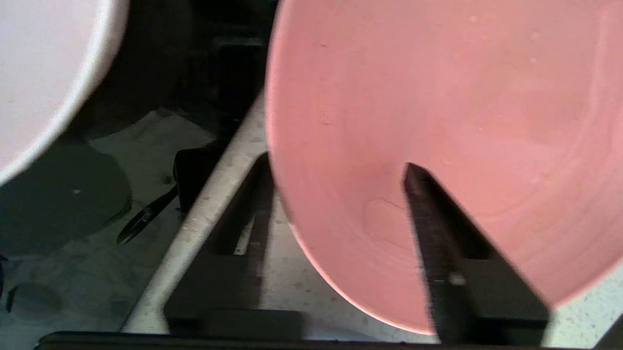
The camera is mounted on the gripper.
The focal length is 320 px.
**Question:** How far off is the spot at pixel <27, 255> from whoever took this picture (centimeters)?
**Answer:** 11.2 cm from the camera.

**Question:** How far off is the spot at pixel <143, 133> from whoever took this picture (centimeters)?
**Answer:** 11.3 cm from the camera.

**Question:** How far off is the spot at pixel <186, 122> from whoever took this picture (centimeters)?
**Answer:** 11.5 cm from the camera.

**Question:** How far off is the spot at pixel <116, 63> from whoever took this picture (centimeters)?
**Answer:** 10.3 cm from the camera.

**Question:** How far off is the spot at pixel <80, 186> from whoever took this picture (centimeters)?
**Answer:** 11.0 cm from the camera.

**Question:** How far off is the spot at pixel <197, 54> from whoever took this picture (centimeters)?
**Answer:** 11.0 cm from the camera.

